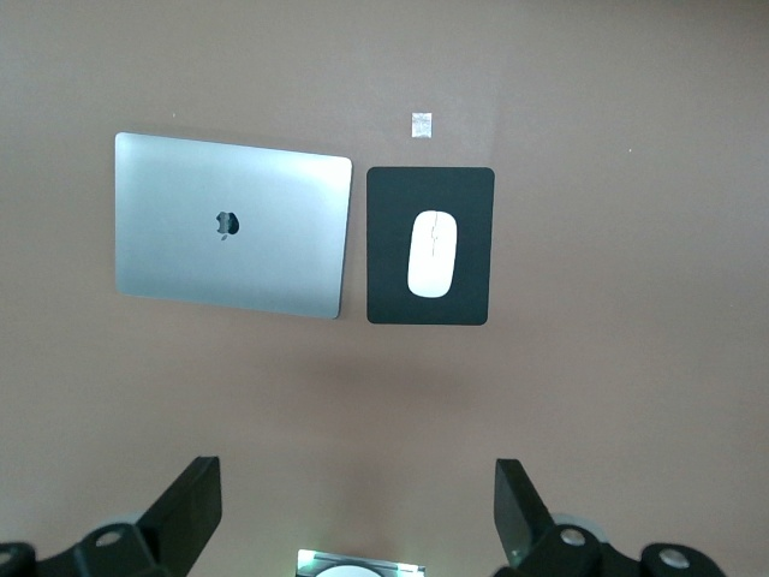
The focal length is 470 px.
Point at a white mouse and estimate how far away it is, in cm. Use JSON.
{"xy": [433, 254], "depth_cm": 61.5}
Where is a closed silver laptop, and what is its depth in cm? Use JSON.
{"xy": [228, 222], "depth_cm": 60.3}
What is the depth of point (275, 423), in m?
0.672
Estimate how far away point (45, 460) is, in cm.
69.4
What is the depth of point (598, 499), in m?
0.684
